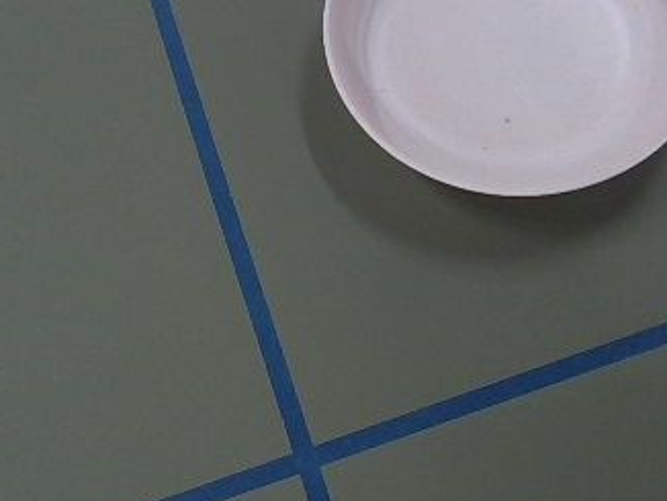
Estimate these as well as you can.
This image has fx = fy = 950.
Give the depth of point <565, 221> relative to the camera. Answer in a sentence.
The camera is 19.0 inches from point <565, 221>.
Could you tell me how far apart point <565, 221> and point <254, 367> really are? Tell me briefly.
Close to 6.8 inches.
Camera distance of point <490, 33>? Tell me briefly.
20.5 inches.
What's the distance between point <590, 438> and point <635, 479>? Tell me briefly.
Roughly 1.1 inches in a straight line.
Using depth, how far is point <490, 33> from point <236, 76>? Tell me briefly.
Roughly 5.6 inches.
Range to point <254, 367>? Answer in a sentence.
Point <254, 367> sits about 18.5 inches away.
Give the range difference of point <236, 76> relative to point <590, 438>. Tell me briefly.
3.3 inches behind.
